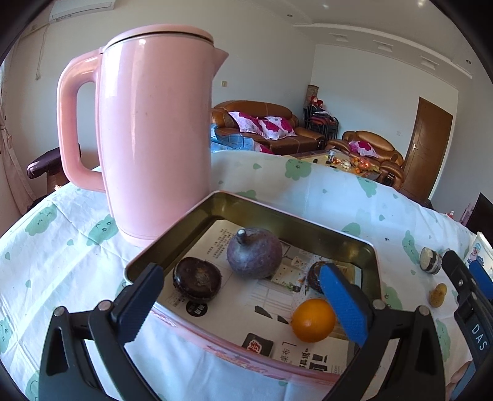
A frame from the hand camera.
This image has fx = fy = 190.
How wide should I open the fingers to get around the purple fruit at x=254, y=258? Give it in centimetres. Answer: 5.1
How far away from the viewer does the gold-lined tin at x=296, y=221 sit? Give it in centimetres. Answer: 20.1
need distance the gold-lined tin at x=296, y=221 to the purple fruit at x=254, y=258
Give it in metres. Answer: 0.074
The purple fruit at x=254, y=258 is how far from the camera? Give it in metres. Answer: 0.154
